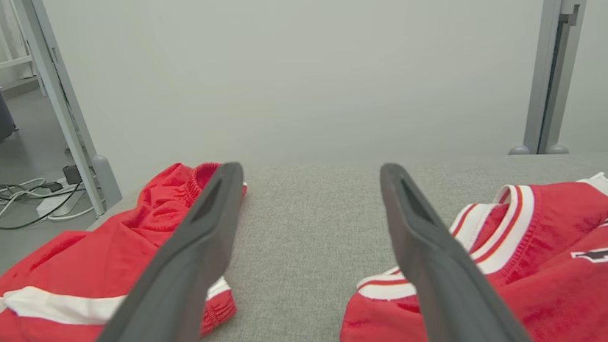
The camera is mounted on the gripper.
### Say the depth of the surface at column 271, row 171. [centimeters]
48.4

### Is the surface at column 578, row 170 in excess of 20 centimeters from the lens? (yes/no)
Yes

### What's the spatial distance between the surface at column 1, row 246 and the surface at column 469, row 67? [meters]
1.356

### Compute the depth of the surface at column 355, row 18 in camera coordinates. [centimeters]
64.5

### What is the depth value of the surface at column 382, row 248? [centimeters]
30.2

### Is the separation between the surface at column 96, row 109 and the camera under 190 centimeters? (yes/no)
Yes

